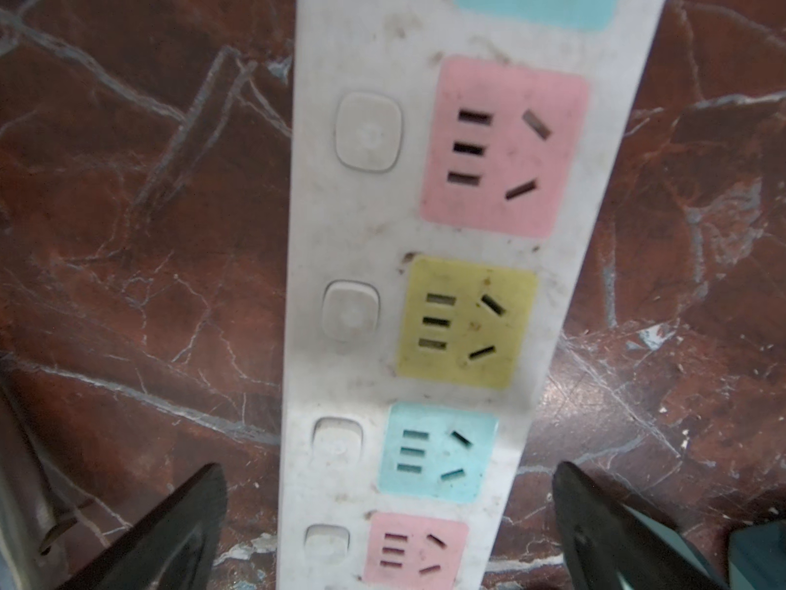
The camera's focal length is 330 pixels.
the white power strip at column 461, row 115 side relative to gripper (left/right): right
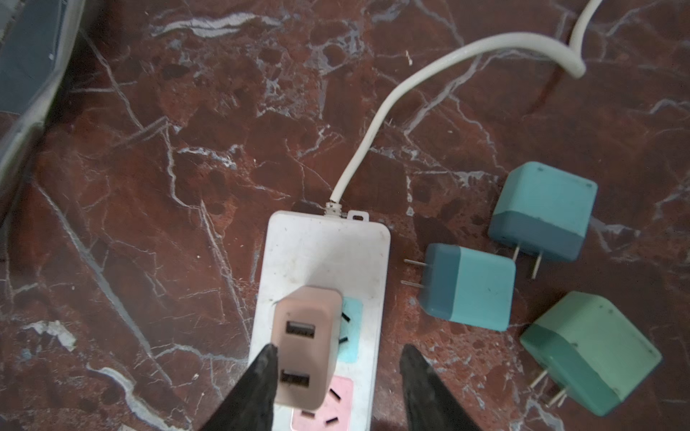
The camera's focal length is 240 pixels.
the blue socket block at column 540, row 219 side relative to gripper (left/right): right
